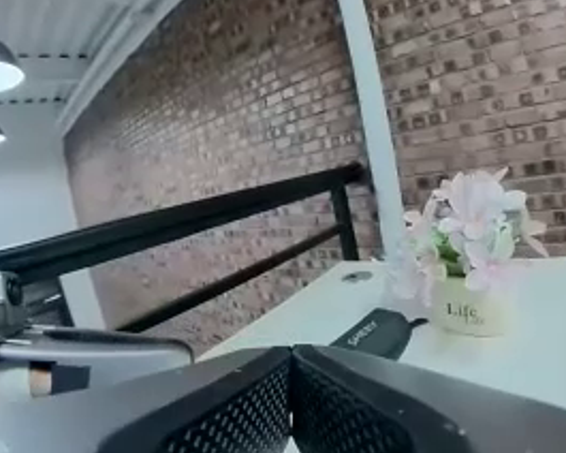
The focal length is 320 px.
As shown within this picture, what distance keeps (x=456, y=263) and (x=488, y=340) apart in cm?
11.0

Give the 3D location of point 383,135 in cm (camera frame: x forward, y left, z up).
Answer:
(110.2, -36.4, 32.5)

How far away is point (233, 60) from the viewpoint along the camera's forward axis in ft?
5.55

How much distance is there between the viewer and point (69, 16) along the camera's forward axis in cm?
241.0

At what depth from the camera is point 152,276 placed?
3.13 m

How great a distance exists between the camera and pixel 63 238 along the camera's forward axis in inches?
21.11

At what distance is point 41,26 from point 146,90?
1.53 m

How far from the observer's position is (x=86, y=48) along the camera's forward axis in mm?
3141

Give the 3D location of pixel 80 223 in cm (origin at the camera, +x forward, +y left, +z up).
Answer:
(484.4, 333.8, -0.5)

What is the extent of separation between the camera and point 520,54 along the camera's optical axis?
0.83 metres

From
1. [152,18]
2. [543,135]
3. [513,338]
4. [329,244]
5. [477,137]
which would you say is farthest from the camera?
[152,18]

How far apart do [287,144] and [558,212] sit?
3.961 feet

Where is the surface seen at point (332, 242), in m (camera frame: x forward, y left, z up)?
(1.558, -0.238, -0.080)

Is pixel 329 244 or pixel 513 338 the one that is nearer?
pixel 513 338

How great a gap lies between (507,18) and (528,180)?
0.56 m

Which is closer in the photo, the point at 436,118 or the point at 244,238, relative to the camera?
the point at 436,118

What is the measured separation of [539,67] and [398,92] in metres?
0.52

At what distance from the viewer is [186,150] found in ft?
7.23

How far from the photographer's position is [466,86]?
97.8 centimetres

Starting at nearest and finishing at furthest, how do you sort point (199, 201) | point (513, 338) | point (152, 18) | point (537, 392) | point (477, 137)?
point (537, 392) → point (513, 338) → point (199, 201) → point (477, 137) → point (152, 18)

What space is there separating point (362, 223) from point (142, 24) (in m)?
2.37

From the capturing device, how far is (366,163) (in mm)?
1328
